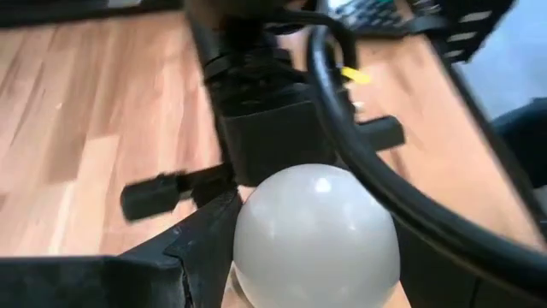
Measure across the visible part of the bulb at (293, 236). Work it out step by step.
True size ≈ 5.2 cm
Edge pixels: (235, 236), (396, 236)
Size in the image = 396 - 235 = 161 px
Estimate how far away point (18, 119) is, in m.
0.272
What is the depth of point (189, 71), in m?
0.288
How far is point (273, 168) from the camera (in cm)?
12.7
